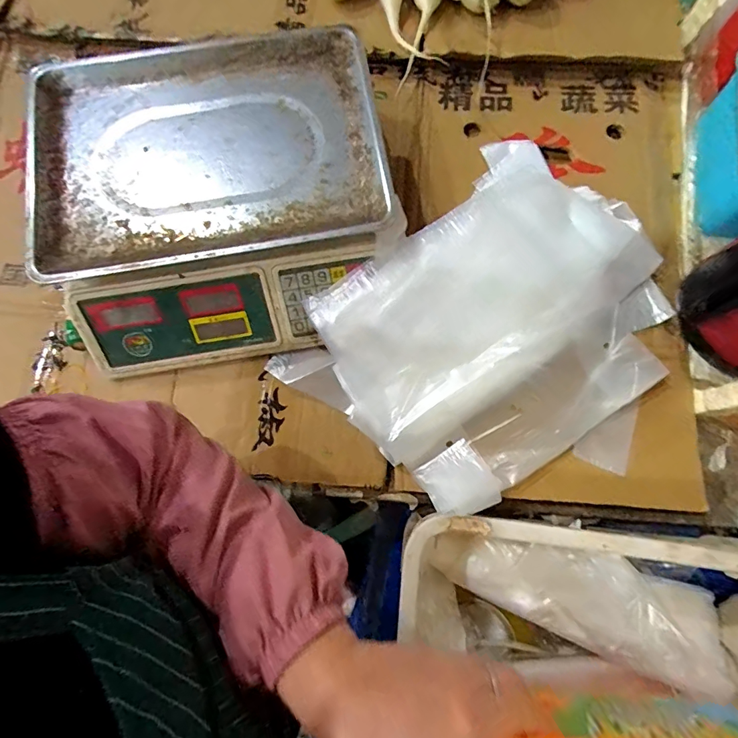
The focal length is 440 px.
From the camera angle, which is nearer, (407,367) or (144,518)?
(144,518)

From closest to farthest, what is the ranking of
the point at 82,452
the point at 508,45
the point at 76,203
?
1. the point at 82,452
2. the point at 76,203
3. the point at 508,45

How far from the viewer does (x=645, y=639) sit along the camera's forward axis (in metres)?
0.375

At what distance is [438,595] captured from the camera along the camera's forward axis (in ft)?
1.400

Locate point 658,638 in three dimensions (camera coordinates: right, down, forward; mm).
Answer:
(246, 229, 371)

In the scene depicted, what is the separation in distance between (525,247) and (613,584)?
0.330 metres

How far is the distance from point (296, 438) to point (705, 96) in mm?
640

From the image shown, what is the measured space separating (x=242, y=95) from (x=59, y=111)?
0.596ft

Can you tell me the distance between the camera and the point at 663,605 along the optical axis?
39.1cm

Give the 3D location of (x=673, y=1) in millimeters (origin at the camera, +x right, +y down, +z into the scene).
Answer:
(408, -492, 585)

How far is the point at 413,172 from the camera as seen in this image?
537mm

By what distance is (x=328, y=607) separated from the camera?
273mm

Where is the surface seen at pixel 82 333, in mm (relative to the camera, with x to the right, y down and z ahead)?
(-295, -36, 451)

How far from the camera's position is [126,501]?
0.865 feet

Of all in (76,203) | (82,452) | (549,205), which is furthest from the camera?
(549,205)

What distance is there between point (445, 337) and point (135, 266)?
11.74 inches

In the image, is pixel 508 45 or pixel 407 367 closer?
pixel 407 367

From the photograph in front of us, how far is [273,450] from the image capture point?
0.468 m

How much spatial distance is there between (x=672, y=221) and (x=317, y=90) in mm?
437

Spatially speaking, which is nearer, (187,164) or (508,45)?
(187,164)

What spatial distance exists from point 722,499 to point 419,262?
16.57 inches

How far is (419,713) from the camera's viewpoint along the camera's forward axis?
0.221m

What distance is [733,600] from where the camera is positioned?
39.6 cm
